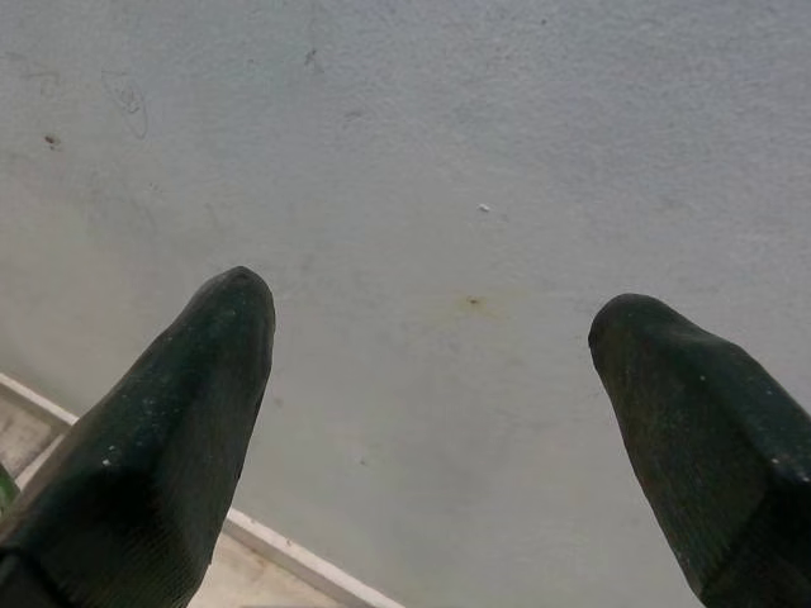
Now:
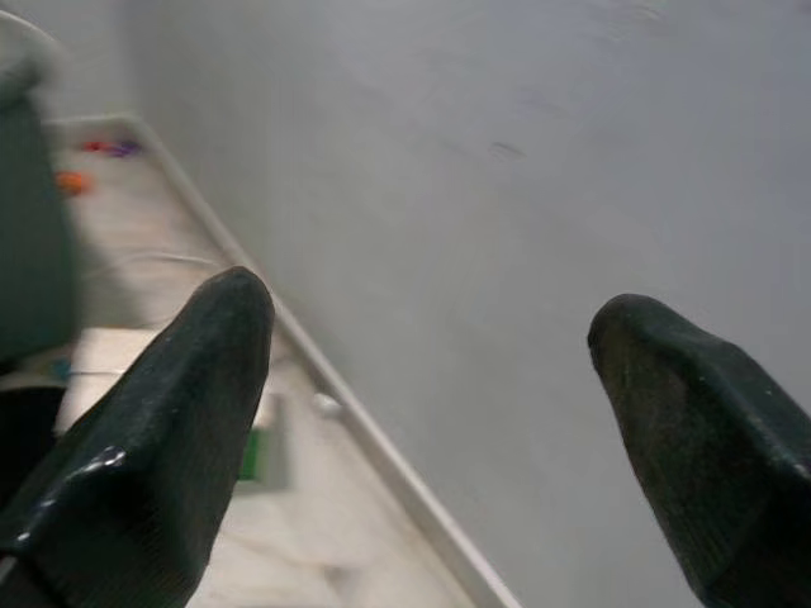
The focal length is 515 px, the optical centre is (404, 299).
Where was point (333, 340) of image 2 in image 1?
hidden
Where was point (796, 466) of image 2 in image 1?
on the gripper
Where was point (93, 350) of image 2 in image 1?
out of view
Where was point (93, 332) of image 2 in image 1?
out of view
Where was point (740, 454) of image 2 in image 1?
on the gripper
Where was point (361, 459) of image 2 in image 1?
hidden
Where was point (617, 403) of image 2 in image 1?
on the gripper
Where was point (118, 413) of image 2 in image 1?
on the gripper
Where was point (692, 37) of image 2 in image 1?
out of view
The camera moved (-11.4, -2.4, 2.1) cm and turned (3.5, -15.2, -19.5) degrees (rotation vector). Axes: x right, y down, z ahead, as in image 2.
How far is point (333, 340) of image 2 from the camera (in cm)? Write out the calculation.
In image 1: hidden, so can't triangulate
Depth ≈ 96.8 cm
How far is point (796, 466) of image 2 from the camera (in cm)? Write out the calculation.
In image 1: it moves with the camera, so can't triangulate
Depth ≈ 5.6 cm
